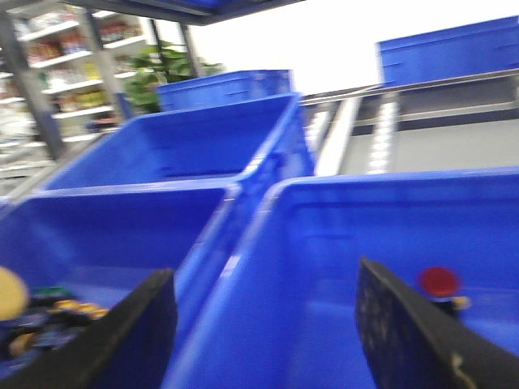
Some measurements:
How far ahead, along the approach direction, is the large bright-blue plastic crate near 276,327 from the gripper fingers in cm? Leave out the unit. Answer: 25.3
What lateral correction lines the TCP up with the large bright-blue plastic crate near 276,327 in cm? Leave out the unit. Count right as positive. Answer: 1.7
